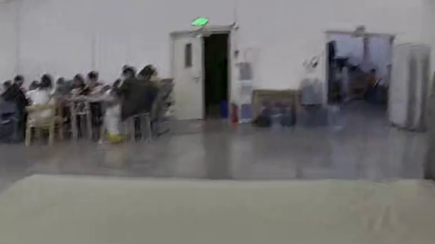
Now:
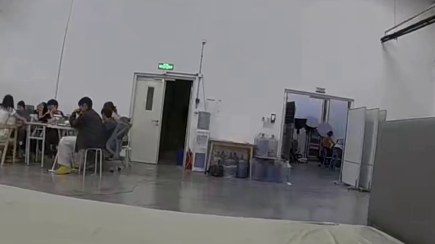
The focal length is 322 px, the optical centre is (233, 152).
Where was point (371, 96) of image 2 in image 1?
[412, 29]
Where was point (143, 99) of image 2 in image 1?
[181, 57]
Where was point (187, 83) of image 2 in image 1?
[223, 36]
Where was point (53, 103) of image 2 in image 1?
[93, 76]
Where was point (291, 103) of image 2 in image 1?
[331, 43]
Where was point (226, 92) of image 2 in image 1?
[264, 36]
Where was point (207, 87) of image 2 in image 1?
[244, 36]
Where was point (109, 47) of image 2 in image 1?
[139, 10]
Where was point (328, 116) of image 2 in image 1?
[370, 53]
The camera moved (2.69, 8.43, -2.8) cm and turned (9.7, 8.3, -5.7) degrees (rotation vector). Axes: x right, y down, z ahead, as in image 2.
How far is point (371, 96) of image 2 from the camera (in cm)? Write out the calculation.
In image 1: (412, 29)
Lens distortion: too large to triangulate
Depth ≈ 766.7 cm
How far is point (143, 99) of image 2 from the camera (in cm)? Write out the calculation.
In image 1: (181, 57)
Lens distortion: small
Corrected for the turn = (181, 57) rotated by (-9.7, -8.3, 5.7) degrees = (142, 105)
Shift in y = 105 - 99 = 6 px, too small to triangulate
Depth ≈ 738.8 cm
